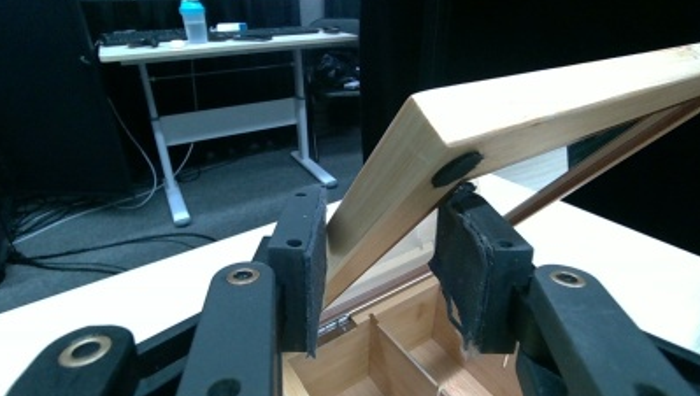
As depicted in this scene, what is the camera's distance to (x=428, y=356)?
32.3 cm

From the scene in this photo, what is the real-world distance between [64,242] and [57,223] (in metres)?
0.201

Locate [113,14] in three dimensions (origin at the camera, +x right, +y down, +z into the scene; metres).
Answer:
(-0.996, -0.772, 1.579)

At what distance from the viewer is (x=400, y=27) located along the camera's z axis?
1.336 meters

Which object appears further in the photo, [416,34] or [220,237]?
[220,237]

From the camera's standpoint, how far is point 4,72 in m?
1.420

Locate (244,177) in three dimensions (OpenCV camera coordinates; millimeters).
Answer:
(-587, -113, 2117)

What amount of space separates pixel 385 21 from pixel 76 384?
1.425m

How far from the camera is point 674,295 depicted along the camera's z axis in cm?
40.2

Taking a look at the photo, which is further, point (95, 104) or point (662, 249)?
point (95, 104)

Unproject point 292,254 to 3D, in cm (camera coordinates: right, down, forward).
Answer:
(-1.1, 1.1, 7.4)

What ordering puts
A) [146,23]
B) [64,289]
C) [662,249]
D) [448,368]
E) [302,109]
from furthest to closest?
[302,109]
[146,23]
[64,289]
[662,249]
[448,368]

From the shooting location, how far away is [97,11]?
1.545 metres

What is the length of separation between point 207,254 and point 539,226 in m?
0.438

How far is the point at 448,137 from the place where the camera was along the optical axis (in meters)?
0.065

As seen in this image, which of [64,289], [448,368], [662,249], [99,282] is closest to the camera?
[448,368]

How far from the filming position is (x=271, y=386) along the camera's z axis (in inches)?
1.90

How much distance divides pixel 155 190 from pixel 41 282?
693 millimetres

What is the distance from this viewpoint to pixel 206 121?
6.194 ft

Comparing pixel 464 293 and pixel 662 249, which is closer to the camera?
pixel 464 293

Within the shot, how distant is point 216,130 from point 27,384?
2.025 meters

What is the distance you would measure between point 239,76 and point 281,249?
2012 mm

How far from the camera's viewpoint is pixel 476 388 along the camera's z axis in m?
0.301
